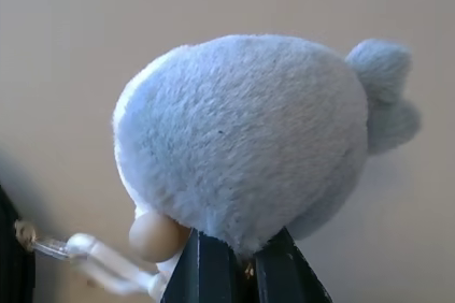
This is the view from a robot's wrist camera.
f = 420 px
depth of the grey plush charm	10 centimeters.
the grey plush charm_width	5 centimeters.
